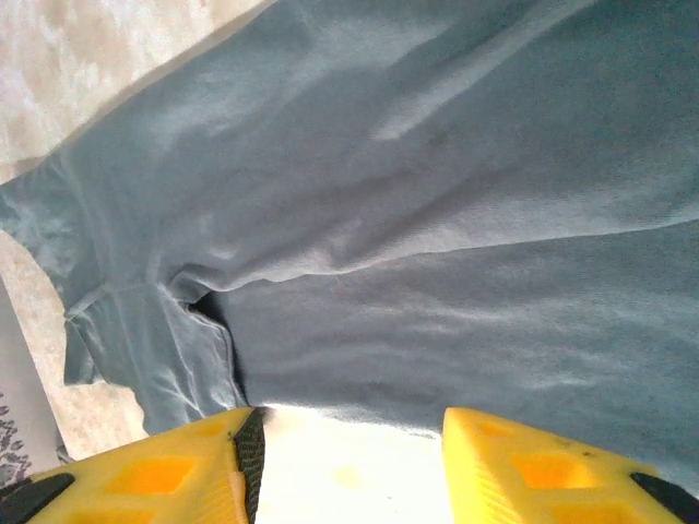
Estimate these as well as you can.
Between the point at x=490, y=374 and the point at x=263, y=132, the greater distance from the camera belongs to the point at x=263, y=132.
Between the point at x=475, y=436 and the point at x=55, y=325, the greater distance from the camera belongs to the point at x=55, y=325.
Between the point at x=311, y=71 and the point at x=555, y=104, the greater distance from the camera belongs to the point at x=311, y=71.
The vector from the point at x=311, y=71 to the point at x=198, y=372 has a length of 24.8 centimetres.
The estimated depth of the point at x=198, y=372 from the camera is 34.1 centimetres.
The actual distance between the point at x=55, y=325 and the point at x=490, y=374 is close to 51.8 centimetres.
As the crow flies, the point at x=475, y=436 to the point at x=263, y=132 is 19.4 centimetres.
